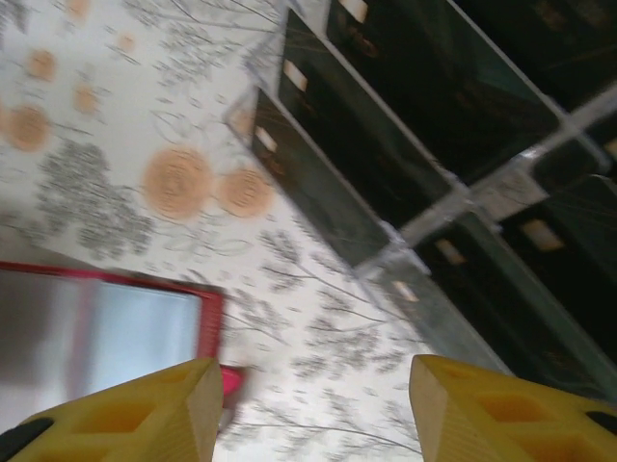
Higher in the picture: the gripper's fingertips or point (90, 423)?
the gripper's fingertips
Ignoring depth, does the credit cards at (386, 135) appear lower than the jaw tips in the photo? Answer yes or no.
no
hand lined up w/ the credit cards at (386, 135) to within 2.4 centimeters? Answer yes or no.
no
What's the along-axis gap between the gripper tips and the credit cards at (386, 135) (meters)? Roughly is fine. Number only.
0.06
